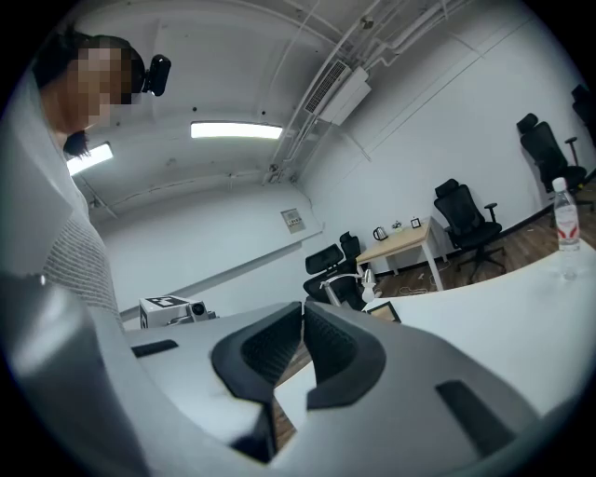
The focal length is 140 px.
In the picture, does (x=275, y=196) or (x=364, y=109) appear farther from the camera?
(x=275, y=196)

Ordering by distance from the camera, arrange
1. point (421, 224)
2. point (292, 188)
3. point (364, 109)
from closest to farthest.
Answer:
point (421, 224)
point (364, 109)
point (292, 188)

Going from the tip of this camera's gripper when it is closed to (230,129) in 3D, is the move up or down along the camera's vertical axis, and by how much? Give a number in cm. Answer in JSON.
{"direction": "up", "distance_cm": 132.9}

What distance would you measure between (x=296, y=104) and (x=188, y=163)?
6.927 feet

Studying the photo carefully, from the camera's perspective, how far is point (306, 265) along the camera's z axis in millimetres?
1143

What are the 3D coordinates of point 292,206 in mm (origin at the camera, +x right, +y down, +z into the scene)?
(-194, -662, 3305)

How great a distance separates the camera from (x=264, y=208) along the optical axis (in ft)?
9.59

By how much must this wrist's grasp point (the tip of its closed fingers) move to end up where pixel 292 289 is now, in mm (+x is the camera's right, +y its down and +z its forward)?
(-153, 1030, 2548)

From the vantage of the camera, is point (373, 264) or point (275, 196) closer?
point (373, 264)

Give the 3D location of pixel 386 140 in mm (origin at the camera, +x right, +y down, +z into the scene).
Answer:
(1343, -1487, 1787)

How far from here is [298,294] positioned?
2.67 metres

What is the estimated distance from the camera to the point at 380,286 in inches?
86.65

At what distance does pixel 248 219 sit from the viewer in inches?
104.43

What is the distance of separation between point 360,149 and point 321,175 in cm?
105.4

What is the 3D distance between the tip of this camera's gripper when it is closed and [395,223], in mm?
2309

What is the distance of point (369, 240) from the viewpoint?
2561mm

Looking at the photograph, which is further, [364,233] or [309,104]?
[364,233]

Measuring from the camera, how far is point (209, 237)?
218.8 cm

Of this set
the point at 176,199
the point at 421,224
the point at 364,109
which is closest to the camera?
the point at 421,224

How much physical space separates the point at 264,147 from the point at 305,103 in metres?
1.10

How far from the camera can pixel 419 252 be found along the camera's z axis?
1.90m

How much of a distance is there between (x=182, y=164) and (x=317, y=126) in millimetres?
2651

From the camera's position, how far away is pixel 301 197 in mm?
3545

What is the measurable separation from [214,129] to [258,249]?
1993mm

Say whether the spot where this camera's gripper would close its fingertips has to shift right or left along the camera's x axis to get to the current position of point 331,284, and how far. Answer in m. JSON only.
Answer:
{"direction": "right", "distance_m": 0.286}

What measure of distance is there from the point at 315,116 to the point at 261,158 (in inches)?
52.43

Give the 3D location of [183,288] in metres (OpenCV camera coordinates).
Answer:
(-1.835, 0.850, 1.754)
